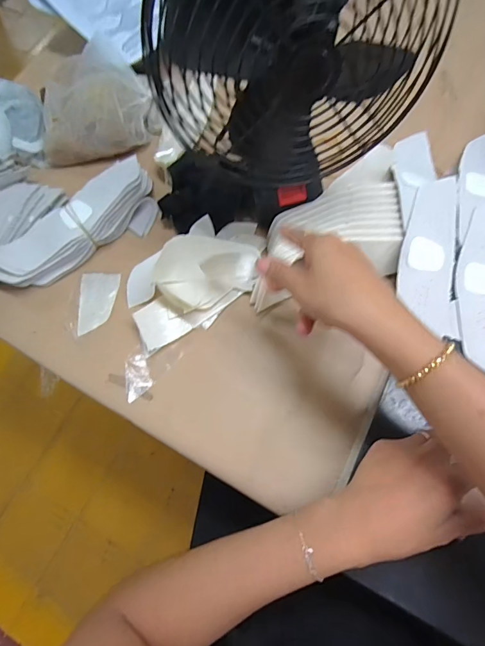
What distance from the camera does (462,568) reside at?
0.31 meters

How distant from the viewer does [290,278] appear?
293mm

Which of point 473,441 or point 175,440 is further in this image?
point 175,440

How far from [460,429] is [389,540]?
0.351 ft

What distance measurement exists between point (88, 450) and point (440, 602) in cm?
103.1

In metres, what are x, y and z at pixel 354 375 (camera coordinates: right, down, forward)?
(0.114, 0.054, 0.386)

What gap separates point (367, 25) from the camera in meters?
0.28

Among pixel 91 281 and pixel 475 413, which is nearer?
pixel 475 413

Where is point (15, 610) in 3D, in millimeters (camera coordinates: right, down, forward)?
(-584, 738, 969)

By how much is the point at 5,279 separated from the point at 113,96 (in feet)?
0.82

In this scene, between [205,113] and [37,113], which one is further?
[37,113]

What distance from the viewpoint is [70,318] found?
43.2cm

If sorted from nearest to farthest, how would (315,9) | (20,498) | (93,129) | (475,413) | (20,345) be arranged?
1. (475,413)
2. (315,9)
3. (20,345)
4. (93,129)
5. (20,498)

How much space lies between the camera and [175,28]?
268 millimetres

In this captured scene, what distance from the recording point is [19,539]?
1039mm

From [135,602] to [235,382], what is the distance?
7.99 inches

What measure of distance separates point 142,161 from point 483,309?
16.91 inches

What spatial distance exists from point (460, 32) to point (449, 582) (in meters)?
0.68

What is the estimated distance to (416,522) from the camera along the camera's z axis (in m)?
0.27

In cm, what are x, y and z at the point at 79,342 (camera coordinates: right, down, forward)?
(-18.2, 2.2, 42.4)

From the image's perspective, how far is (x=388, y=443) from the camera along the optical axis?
0.32 meters

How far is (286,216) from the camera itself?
0.42 m

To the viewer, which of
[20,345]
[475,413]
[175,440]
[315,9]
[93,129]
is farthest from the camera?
[93,129]
